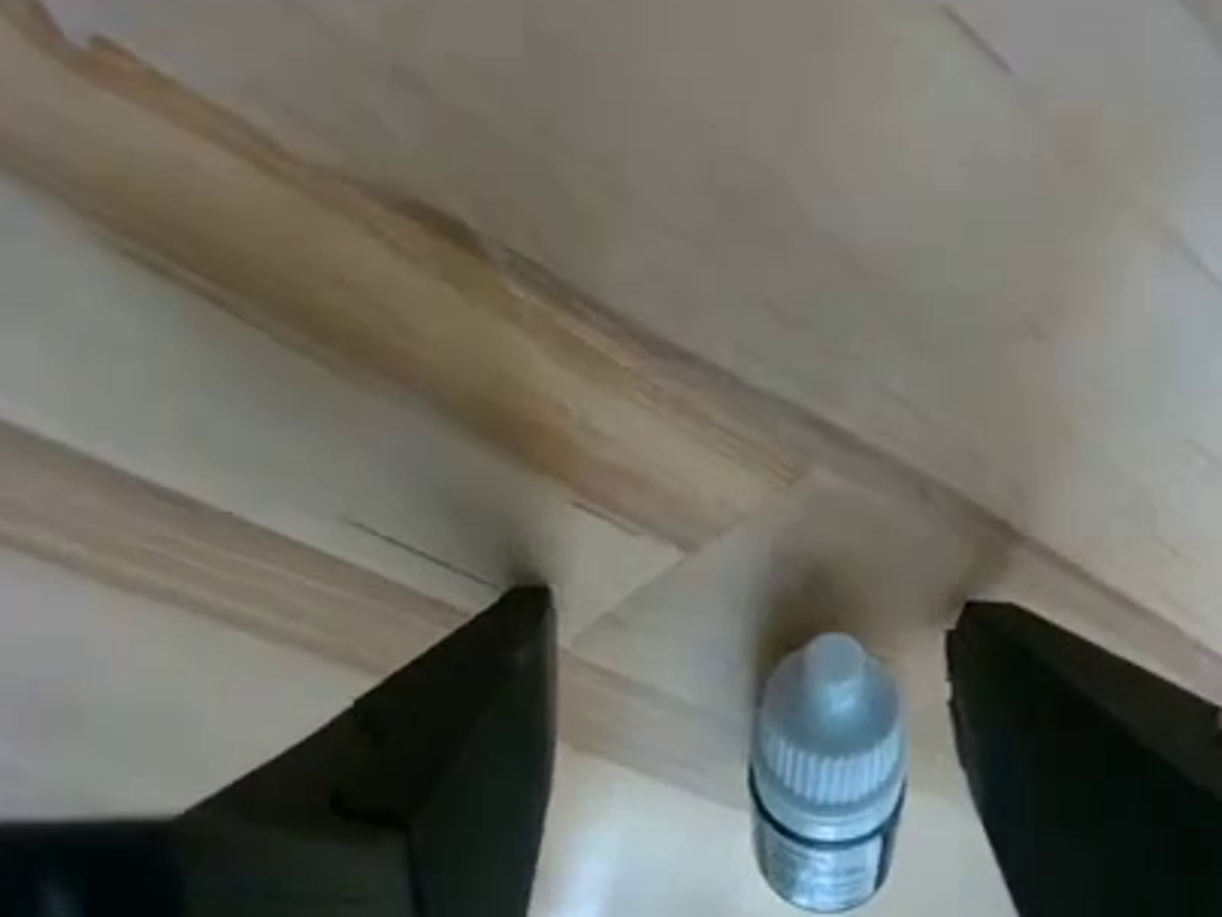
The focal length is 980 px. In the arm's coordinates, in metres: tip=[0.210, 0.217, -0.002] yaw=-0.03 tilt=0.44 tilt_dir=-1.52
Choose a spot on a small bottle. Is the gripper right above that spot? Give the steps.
Small bottle: pixel (827, 752)
Spot straight below the gripper: (767, 631)
Gap right in the image ≈ 0.004 m
Gap up in the image ≈ 0.000 m
Image right, in the arm's axes = (cos(yaw), sin(yaw)) = (cos(-0.03), sin(-0.03)) = (1.000, -0.030)
Image up, in the arm's axes = (-sin(yaw), cos(yaw)) = (0.030, 1.000)
Move = gap right · image right + gap up · image up = 0.004 · (1.000, -0.030) + 0.000 · (0.030, 1.000) = (0.004, 0.000) m
Target = tip + move = (0.210, 0.217) + (0.004, 0.000) = (0.214, 0.217) m
Length of the move = √(0.004² + 0.000²) = 0.004 m
Lined up (within 0.02 m)? 0.004 < 0.02, so yes
